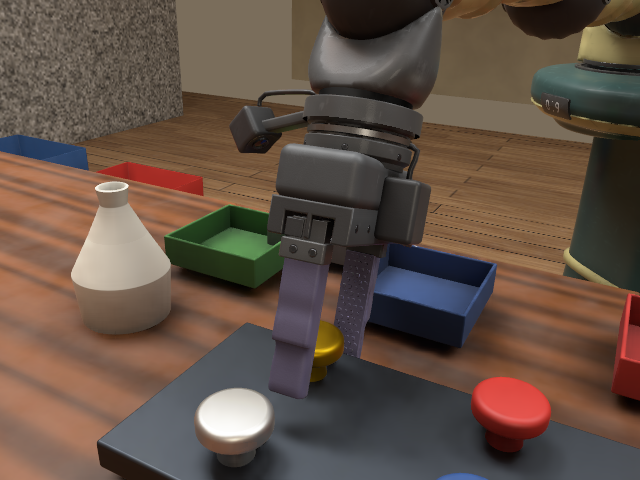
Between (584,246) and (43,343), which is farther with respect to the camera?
(584,246)

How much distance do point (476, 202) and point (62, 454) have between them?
2.917 metres

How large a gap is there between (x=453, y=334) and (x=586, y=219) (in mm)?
779

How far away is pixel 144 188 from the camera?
0.773 m

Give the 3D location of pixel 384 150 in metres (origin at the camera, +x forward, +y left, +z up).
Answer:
(0.320, -0.035, 0.049)

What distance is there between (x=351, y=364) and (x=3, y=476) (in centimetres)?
20.8

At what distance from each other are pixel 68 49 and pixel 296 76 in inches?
132.36

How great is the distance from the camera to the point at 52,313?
482 millimetres

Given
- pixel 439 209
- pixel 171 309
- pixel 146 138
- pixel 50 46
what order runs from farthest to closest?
pixel 146 138 > pixel 50 46 > pixel 439 209 > pixel 171 309

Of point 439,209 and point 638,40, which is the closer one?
point 638,40

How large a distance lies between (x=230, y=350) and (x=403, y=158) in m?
0.171

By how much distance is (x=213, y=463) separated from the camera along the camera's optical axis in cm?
29.9

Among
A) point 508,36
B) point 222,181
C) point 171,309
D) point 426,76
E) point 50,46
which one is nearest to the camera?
point 426,76

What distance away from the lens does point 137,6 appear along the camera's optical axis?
4.207 meters

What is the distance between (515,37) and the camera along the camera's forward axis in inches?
218.47

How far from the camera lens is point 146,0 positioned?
4.269 meters

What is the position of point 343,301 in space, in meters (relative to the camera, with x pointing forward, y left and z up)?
(0.396, -0.016, -0.041)

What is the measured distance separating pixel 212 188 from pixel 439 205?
1.210m

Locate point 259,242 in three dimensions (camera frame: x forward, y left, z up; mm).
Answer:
(590, 61, -2)

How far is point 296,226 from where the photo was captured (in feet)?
0.997

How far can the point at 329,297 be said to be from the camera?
51.6 cm

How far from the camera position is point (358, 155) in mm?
292
